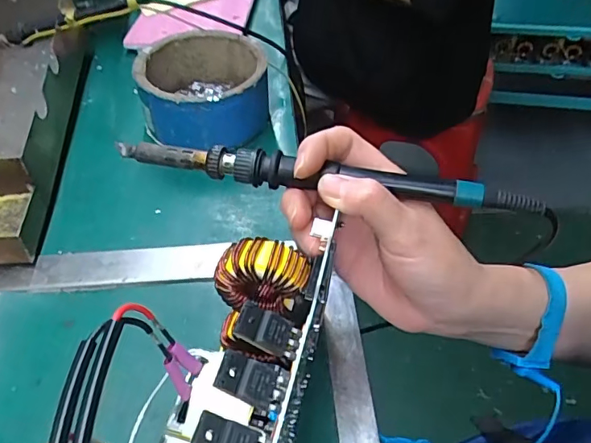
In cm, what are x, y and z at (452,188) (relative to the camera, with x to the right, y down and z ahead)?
(8.2, -1.7, 26.0)

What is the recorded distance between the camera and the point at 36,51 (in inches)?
22.03

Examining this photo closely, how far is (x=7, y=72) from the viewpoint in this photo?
0.541 metres

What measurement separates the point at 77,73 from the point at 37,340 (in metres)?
0.303

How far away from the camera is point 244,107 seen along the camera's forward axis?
450 mm

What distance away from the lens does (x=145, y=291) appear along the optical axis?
37.2cm

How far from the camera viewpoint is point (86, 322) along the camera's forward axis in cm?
35.8

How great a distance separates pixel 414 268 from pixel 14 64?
51.5 centimetres

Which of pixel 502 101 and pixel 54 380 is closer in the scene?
pixel 54 380

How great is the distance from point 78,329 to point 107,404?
72 millimetres

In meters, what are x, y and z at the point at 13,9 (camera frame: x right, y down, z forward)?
(-0.309, -0.232, 0.542)

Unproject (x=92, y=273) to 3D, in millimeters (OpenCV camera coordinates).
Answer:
(-155, 40, 377)

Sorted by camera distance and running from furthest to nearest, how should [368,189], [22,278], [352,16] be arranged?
[352,16]
[22,278]
[368,189]

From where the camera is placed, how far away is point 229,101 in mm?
435

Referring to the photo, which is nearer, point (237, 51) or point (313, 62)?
point (237, 51)

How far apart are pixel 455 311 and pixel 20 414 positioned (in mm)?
275

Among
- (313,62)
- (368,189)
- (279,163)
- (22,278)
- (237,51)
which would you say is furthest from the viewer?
(313,62)

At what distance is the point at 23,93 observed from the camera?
516 mm

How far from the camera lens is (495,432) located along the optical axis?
45.6 cm

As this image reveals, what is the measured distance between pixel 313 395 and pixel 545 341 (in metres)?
0.147

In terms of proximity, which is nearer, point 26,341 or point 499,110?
point 26,341

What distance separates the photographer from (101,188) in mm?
437

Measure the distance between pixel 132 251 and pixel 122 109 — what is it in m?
0.204
